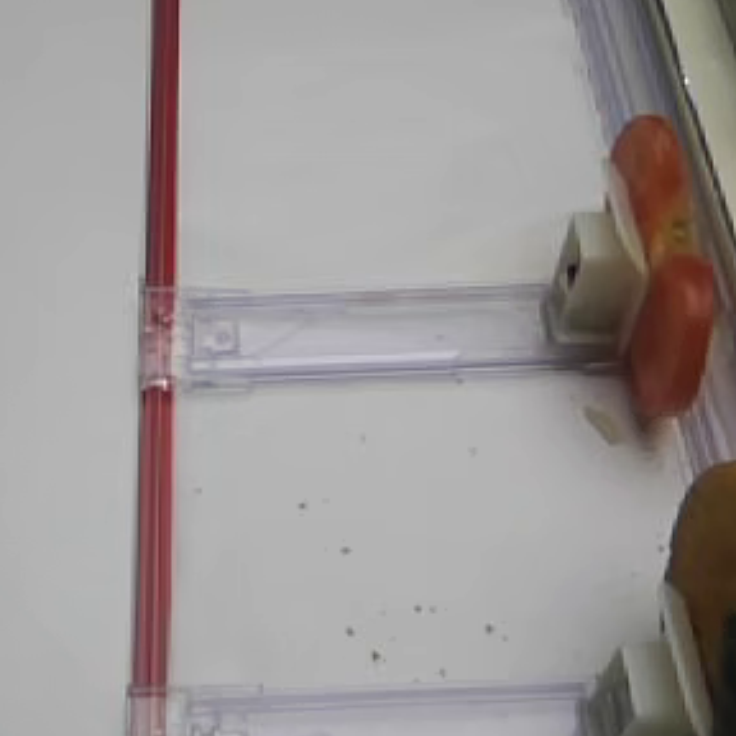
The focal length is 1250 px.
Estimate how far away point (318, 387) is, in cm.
39.7
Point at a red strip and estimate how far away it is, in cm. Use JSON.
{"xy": [152, 604], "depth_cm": 35.7}
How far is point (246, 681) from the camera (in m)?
0.343
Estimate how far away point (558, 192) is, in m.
0.439
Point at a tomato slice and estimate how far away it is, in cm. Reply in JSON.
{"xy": [668, 343], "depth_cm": 34.5}
